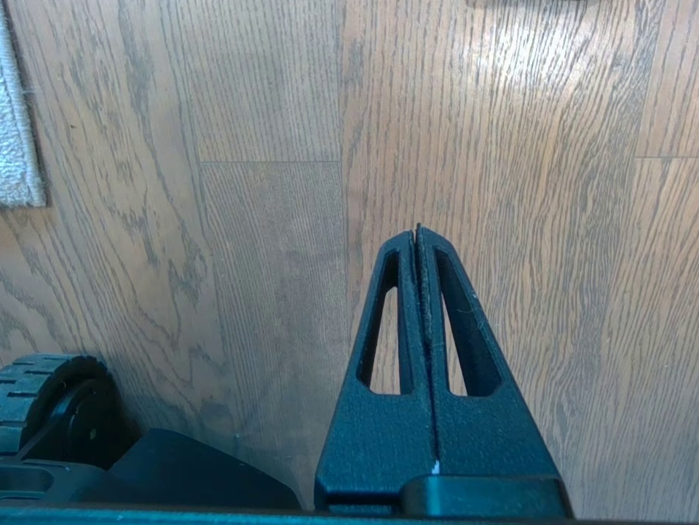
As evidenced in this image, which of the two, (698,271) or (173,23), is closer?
(173,23)

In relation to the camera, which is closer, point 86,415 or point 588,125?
point 588,125

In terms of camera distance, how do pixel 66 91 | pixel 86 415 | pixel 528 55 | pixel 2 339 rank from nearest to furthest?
pixel 528 55 < pixel 66 91 < pixel 86 415 < pixel 2 339

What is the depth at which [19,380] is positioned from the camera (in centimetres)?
41.6

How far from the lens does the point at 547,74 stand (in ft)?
1.203

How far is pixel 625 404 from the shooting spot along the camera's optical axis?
47.6 centimetres

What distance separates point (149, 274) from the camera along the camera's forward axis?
0.463 metres

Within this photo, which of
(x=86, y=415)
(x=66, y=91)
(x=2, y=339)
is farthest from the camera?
(x=2, y=339)

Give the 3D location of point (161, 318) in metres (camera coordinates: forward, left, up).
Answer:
(0.479, 0.190, -0.056)

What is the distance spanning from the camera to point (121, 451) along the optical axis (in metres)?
0.512

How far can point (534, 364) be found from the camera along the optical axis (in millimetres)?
463

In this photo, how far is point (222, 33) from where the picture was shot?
1.243 ft

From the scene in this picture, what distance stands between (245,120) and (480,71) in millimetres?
199

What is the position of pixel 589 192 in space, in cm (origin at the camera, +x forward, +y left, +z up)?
(39.7, -21.0, 6.2)

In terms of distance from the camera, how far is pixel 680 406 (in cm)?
47.2

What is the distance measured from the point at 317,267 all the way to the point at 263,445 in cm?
22.7

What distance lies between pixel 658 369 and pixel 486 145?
299 mm

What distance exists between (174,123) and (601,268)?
40.5 cm

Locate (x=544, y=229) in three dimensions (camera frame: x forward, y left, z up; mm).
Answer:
(412, -175, 30)

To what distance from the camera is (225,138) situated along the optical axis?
1.339 feet

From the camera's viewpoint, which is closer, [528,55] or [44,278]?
[528,55]

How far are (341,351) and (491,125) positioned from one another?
0.258 m

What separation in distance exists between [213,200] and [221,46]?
0.423 ft
